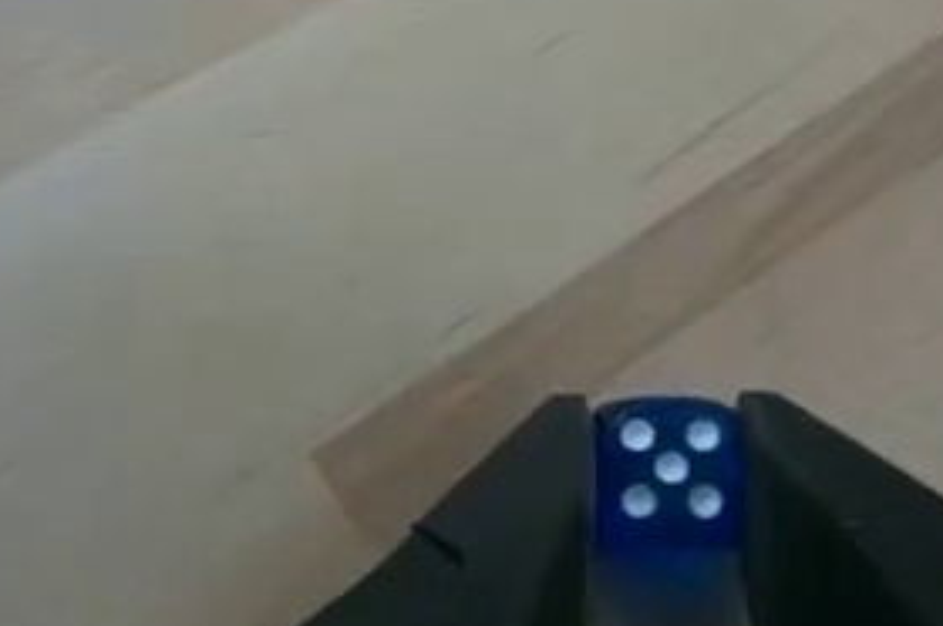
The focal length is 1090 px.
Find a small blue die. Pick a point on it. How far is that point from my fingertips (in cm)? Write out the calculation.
Where the fingertips would meet: at (669, 433), depth ≈ 11.0 cm
Small blue die: at (668, 435), depth ≈ 10.6 cm
Forward = object depth - fingertip depth = 10.6 - 11.0 = -0.4 cm
Right of the fingertips ≈ 0.0 cm
Down from the fingertips ≈ 0.0 cm
Straight-line distance = sqrt(forward^2 + right^2 + down^2) = sqrt((-0.4)^2 + 0.0^2 + 0.0^2) = 0.4 cm
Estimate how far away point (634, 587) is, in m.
0.109
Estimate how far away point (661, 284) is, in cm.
12.1
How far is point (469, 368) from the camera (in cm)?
11.5
